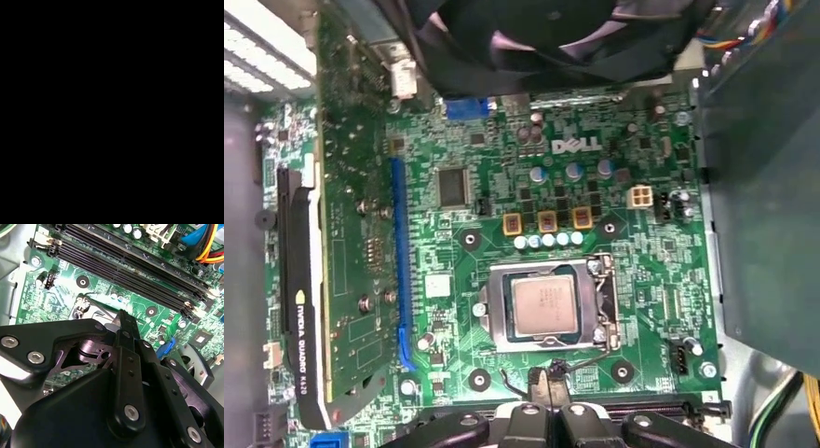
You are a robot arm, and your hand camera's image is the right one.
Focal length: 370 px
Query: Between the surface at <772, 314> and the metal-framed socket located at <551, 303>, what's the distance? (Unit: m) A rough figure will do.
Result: roughly 0.10 m
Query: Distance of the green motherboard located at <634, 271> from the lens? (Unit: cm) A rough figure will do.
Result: roughly 19 cm
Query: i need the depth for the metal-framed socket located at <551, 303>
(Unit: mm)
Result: roughly 190 mm
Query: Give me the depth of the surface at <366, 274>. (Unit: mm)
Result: roughly 159 mm
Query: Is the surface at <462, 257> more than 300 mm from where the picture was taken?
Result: no
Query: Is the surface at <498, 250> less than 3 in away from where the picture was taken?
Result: no
